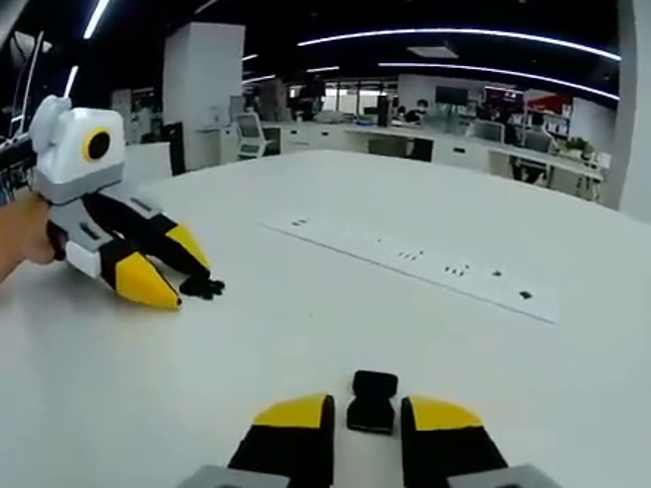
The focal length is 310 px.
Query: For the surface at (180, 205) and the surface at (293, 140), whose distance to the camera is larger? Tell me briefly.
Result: The surface at (293, 140) is the more distant one.
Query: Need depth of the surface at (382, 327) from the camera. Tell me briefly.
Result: About 17.5 centimeters.
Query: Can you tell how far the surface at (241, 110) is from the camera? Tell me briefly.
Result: 354.8 centimeters or so.
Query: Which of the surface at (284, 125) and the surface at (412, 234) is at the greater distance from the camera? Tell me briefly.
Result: The surface at (284, 125) is the more distant one.
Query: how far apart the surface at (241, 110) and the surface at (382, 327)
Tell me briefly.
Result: My estimate is 393.8 centimeters.
